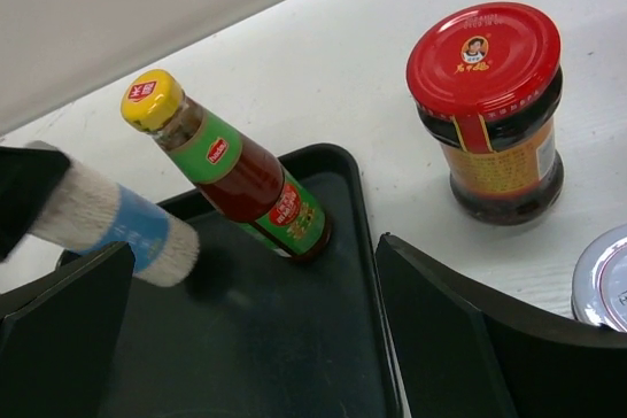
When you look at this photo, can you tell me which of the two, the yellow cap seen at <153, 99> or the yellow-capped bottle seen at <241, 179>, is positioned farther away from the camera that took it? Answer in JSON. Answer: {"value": "yellow-capped bottle"}
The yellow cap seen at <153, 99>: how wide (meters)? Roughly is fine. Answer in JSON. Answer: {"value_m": 0.03}
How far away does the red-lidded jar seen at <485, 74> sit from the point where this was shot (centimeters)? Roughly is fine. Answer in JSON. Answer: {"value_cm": 20}
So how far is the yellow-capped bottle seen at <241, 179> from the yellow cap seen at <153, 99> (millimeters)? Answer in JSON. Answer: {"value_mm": 74}
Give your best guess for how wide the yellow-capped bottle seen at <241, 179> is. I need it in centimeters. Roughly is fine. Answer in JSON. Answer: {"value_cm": 4}
